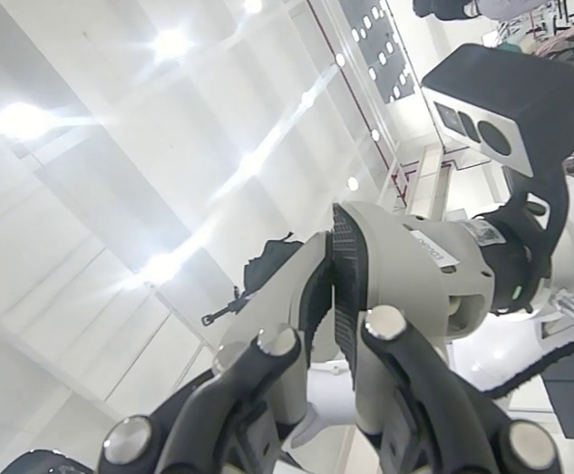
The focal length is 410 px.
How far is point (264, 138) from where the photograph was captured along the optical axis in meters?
6.405

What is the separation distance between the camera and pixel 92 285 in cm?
543.2

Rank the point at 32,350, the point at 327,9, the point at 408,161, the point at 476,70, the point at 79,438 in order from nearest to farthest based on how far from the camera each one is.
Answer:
the point at 476,70 < the point at 32,350 < the point at 79,438 < the point at 327,9 < the point at 408,161

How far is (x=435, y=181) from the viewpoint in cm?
712.4

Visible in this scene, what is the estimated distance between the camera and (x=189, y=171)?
5760 mm

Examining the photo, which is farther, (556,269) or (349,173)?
(349,173)

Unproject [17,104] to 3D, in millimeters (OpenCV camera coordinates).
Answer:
(-3065, -1552, 5036)

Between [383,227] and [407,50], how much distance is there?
296.41 inches

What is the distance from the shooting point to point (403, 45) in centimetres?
659.1

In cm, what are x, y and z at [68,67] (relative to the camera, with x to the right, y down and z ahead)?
(-250.3, -199.9, 498.8)

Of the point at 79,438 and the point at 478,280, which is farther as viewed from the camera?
the point at 79,438

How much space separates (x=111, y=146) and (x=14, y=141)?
0.970 m

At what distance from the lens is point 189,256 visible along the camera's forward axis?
5786 millimetres

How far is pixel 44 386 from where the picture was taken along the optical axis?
532.1cm

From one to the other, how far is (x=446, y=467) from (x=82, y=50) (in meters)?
6.033

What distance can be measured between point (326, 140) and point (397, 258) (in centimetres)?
736.1

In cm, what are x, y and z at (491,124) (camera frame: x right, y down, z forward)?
(8.5, -4.6, 15.5)

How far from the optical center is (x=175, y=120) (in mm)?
5685

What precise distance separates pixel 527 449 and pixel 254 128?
6.509m

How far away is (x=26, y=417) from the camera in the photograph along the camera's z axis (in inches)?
204.66

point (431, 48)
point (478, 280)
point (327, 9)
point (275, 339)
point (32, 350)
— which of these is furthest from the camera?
point (327, 9)

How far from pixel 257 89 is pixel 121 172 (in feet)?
7.985

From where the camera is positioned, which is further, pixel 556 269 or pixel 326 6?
pixel 326 6
